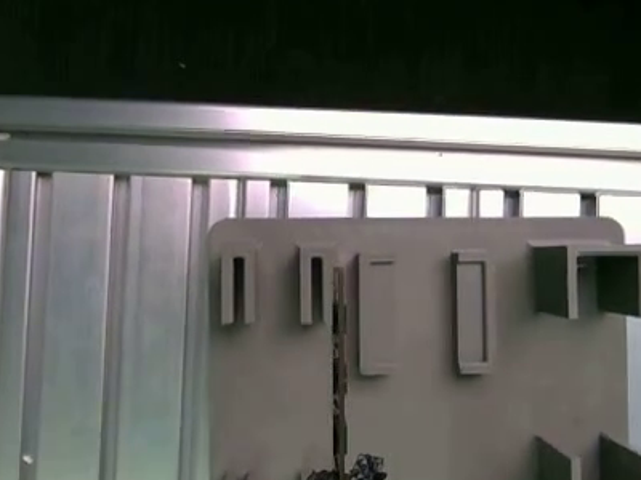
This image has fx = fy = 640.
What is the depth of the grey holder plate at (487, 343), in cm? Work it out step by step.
True span ≈ 20.4 cm
Opposite edges: (212, 402), (625, 399)
Span in pixels = sqrt((625 - 212)^2 + (402 - 399)^2) = 413 px
Distance from the camera = focal length * true span / span in pixels = 640 * 20.4 / 413 = 31.6 cm
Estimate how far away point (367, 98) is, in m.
1.105
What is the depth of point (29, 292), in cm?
31.6
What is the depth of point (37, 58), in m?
1.099
